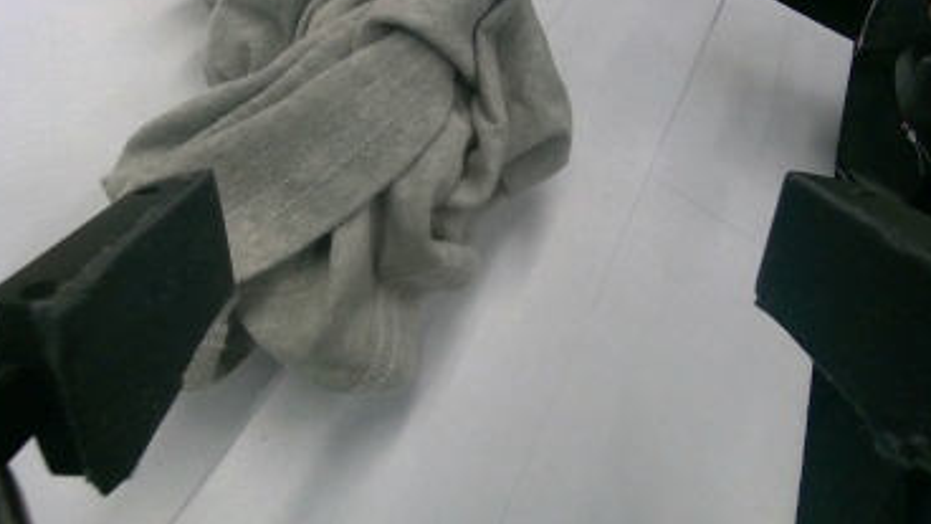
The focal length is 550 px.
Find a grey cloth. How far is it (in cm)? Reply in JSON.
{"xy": [380, 117], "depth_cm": 15.7}
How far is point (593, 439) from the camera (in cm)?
21.4
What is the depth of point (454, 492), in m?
0.190
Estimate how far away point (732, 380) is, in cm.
24.5
